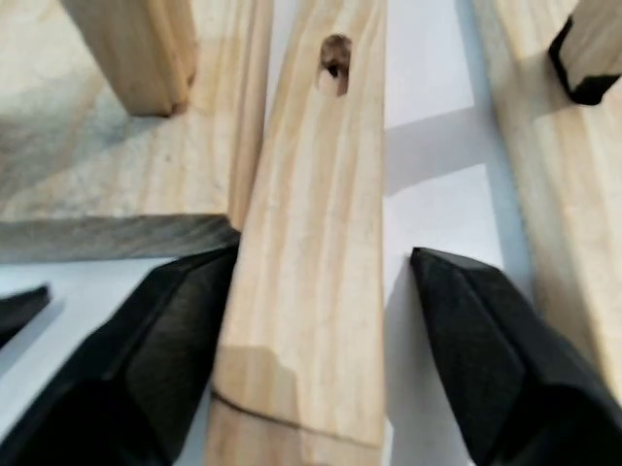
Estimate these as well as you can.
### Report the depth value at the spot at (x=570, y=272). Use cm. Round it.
8cm

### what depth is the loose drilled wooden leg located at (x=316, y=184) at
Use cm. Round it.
8cm

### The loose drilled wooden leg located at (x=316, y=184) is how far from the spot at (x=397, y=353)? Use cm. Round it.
6cm

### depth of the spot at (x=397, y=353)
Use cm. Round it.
9cm

